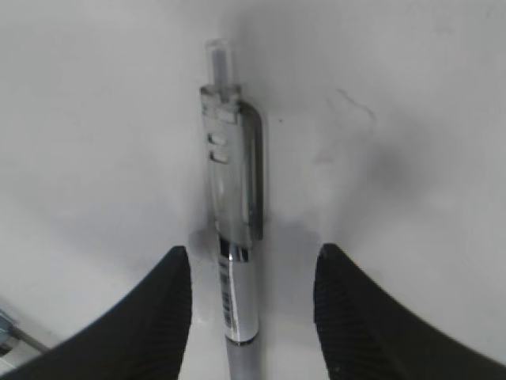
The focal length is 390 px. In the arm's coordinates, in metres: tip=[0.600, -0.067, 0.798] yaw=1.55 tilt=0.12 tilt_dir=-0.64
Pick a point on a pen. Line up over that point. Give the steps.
Pen: pixel (236, 237)
Spot straight below the gripper: (250, 256)
Error right in the image ≈ -0.004 m
Error up in the image ≈ 0.009 m
Image right, in the arm's axes = (cos(yaw), sin(yaw)) = (cos(1.55), sin(1.55)) = (0.021, 1.000)
Image up, in the arm's axes = (-sin(yaw), cos(yaw)) = (-1.000, 0.021)
Move = error right · image right + error up · image up = -0.004 · (0.021, 1.000) + 0.009 · (-1.000, 0.021) = (-0.009, -0.004) m
Goal = tip + move = (0.600, -0.067) + (-0.009, -0.004) = (0.591, -0.071) m
Distance to move = √((-0.009)² + (-0.004)²) = 0.010 m
Lined up already (within 0.02 m)? 0.010 < 0.02, so yes
